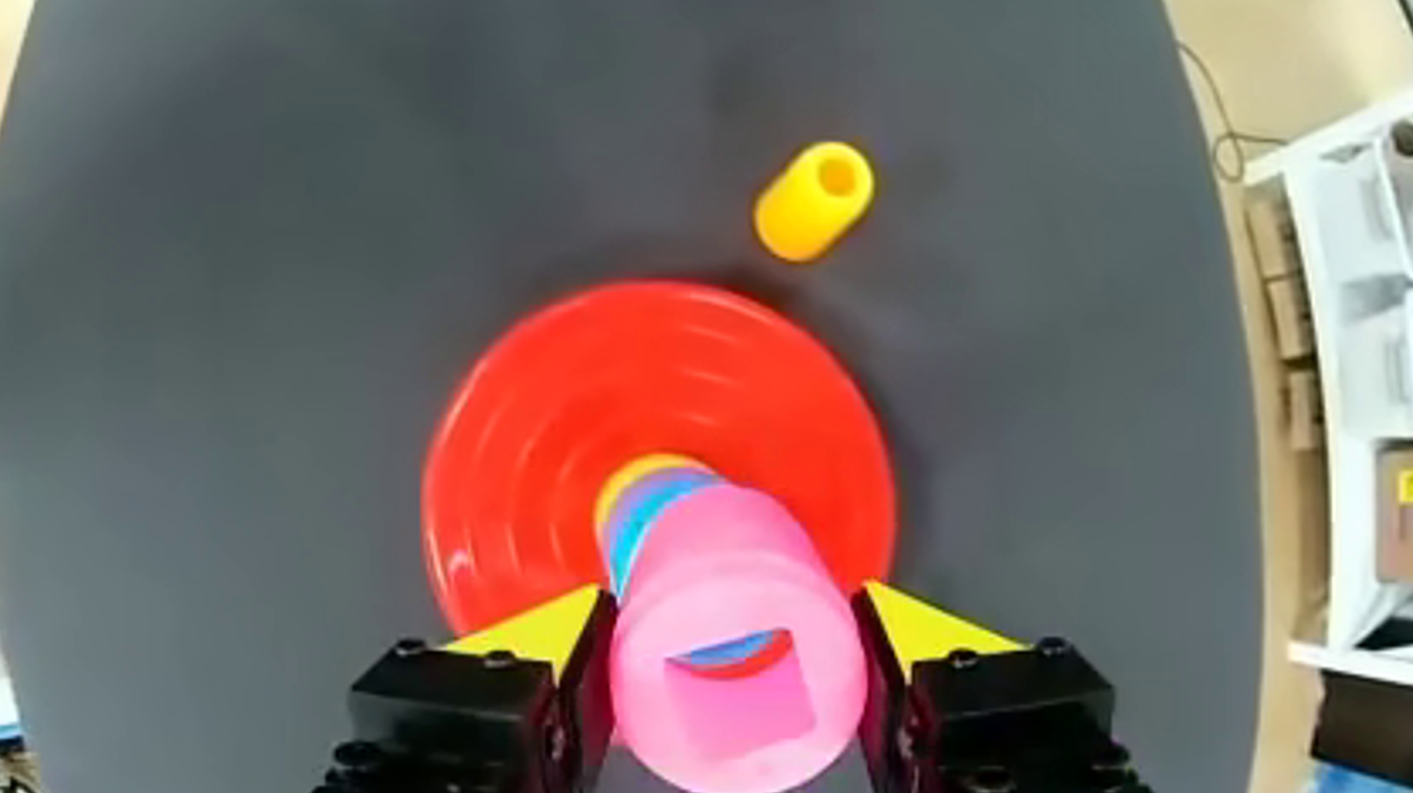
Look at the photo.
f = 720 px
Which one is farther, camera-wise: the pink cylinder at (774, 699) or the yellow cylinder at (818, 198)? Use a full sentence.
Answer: Of the pink cylinder at (774, 699) and the yellow cylinder at (818, 198), the one sitting further away is the yellow cylinder.
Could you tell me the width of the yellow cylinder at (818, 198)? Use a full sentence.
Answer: For the yellow cylinder at (818, 198), the width is 0.030 metres.
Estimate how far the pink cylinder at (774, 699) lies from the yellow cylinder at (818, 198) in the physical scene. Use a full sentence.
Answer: Taking depth into account, the yellow cylinder at (818, 198) and the pink cylinder at (774, 699) are 0.177 metres apart.
